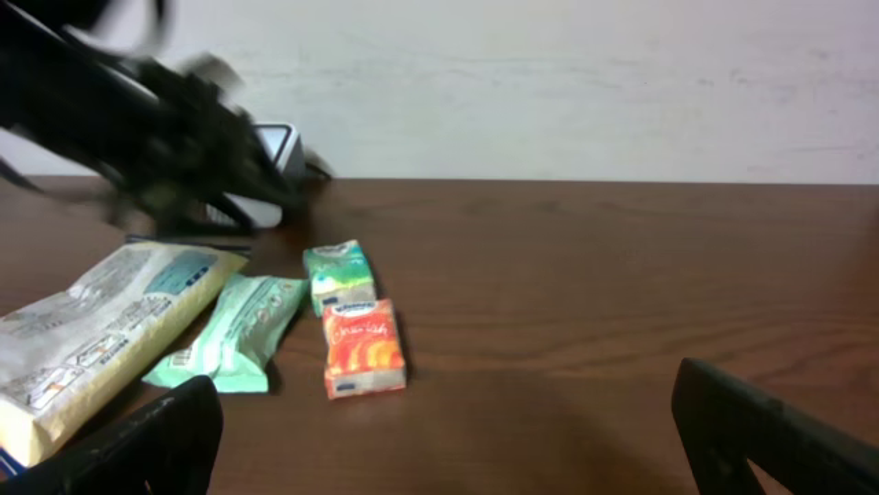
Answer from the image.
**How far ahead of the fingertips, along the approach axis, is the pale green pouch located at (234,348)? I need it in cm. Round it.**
16 cm

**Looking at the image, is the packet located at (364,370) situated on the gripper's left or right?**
left

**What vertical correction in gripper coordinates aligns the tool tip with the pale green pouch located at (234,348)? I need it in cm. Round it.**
down: 11 cm

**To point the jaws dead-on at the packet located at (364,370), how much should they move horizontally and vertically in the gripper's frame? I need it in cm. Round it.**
left: 5 cm and down: 12 cm

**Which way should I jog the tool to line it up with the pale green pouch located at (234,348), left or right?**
left

